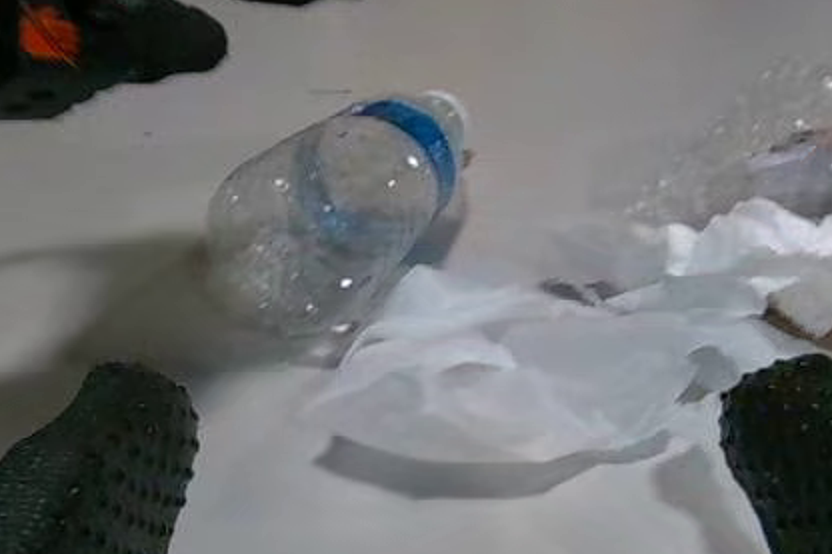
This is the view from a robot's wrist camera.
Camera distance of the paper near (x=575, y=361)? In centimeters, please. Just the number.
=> 20.4
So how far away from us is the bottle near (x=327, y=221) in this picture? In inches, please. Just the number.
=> 9.3
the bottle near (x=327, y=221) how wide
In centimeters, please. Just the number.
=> 5.4
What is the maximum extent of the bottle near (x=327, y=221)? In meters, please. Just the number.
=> 0.093
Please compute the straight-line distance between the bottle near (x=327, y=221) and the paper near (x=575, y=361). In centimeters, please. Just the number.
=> 8.3
